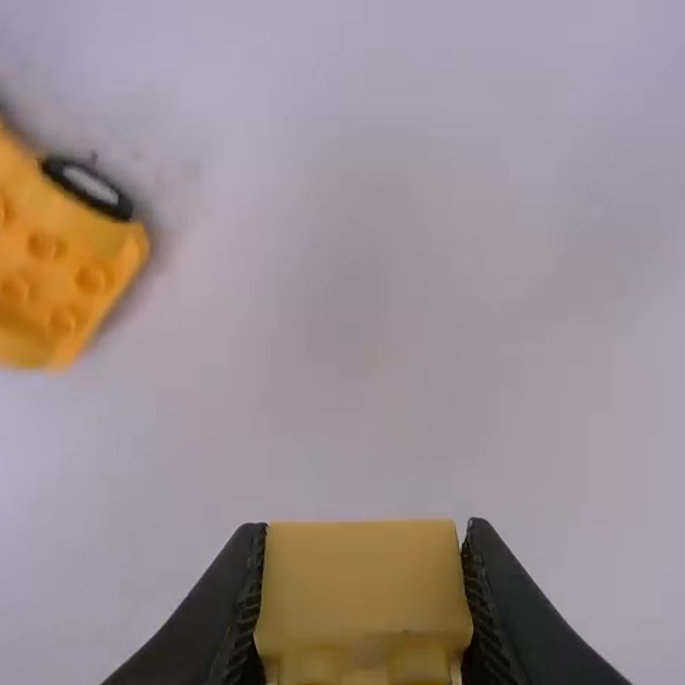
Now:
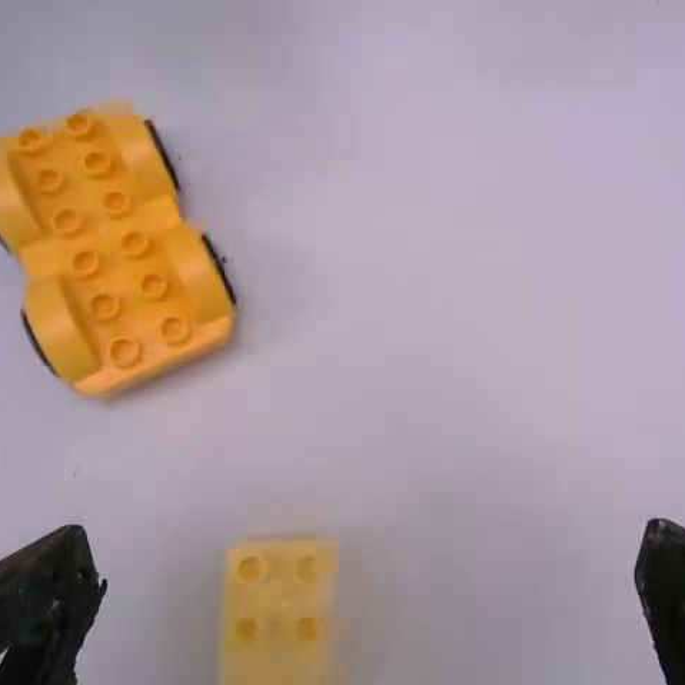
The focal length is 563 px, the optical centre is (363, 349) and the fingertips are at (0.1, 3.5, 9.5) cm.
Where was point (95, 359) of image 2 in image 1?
[44, 342]
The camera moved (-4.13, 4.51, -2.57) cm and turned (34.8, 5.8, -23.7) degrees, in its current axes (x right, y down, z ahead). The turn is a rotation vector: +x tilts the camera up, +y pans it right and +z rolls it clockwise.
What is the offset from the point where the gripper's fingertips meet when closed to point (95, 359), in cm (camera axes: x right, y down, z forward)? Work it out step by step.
Same point in image 1: (44, 342)
Lens distortion: small
With the camera's turn undone = (44, 342) rotated by (-34.8, -5.8, 23.7) degrees = (-122, 546)
Shift in x = -122 − 95 = -217 px
Pixels from centre = -122 − 363 = -485 px
Depth = (focal length × move right − pixels from centre × move ahead) ÷ shift = (563 × (-4.13) − (-485) × (-2.57)) ÷ (-217) = (-2325.19 − 1246.45) ÷ (-217) = -3571.64 ÷ (-217) = 16.5 cm
Right of the camera = (x − centre x) × depth ÷ focal length = (95 − 363) × 16.5 ÷ 563 = -7.9 cm
Down from the camera = (y − centre y) × depth ÷ focal length = (359 − 349) × 16.5 ÷ 563 = 0.3 cm
Offset = (right, down, depth) − fingertips = (-7.9, 0.3, 16.5) − (0.1, 3.5, 9.5) = (-8.0, -3.2, 7.0) cm
Between the fingers? no
